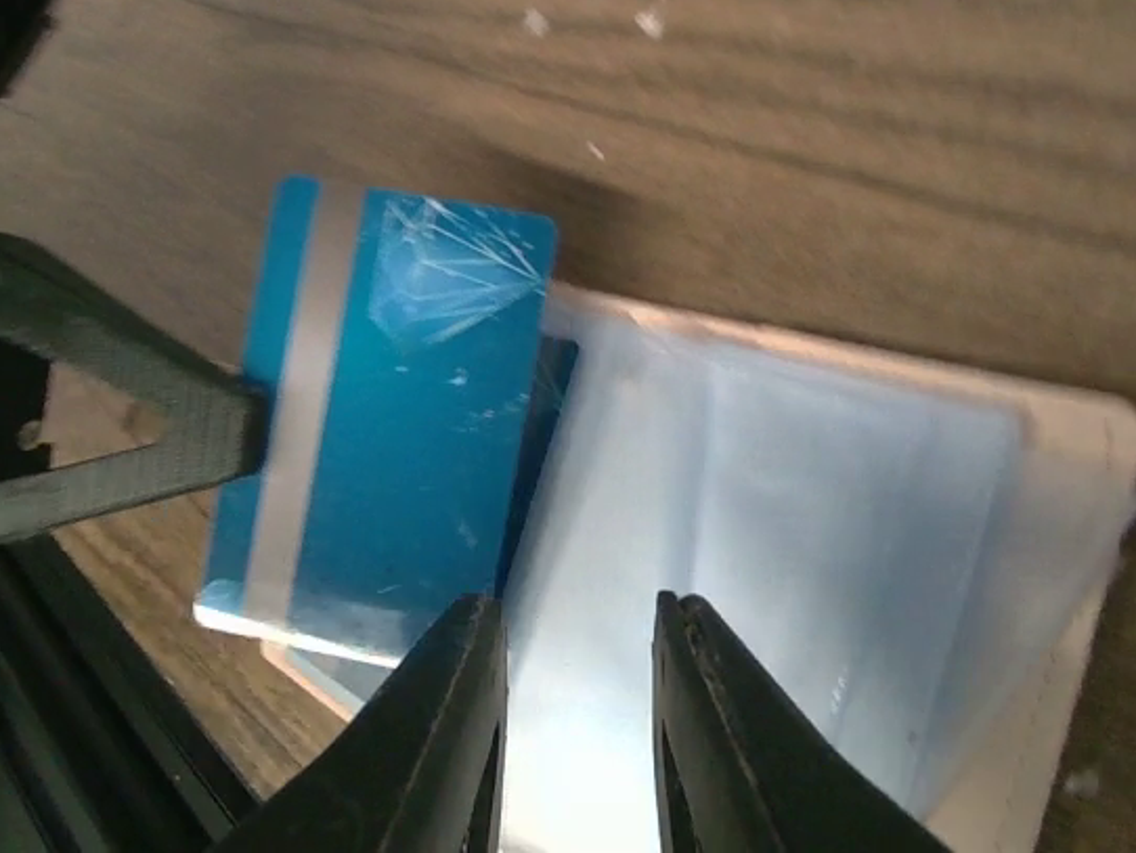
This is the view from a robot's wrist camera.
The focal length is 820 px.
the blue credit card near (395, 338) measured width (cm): 4.6
